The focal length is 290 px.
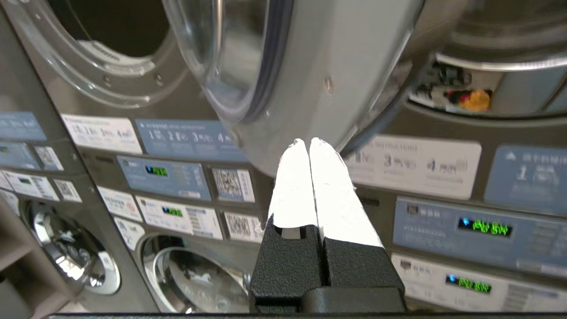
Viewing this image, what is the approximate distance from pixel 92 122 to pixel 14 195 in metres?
0.827

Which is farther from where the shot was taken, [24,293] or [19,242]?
[24,293]

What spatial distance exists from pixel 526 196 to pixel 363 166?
225 millimetres

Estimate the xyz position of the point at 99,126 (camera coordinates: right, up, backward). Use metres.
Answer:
(-0.478, 0.085, -0.739)

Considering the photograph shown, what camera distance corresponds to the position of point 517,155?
375 mm

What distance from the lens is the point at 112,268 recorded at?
1.193 metres

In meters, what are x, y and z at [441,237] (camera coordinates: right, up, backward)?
(0.266, -0.131, -0.481)

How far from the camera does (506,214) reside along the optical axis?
41.8cm

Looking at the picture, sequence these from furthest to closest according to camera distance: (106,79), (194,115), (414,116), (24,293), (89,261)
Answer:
(24,293)
(89,261)
(106,79)
(194,115)
(414,116)

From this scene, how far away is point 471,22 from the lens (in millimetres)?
331

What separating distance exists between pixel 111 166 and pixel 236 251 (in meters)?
0.426

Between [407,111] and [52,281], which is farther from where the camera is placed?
[52,281]

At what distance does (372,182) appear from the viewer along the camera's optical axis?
48.8 centimetres

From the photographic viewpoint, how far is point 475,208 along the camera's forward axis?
0.433m

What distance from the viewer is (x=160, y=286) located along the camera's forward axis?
1.081 m

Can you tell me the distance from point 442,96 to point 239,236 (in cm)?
57.9

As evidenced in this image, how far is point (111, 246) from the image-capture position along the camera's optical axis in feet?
3.670

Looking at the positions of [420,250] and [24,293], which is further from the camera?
[24,293]

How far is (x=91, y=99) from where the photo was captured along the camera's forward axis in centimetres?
70.3

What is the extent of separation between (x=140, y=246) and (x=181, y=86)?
66.7 cm

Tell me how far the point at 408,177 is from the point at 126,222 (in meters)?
0.881

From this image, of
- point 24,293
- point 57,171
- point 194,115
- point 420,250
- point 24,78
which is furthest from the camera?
point 24,293

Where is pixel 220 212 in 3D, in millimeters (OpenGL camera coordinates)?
(-162, -133, -734)
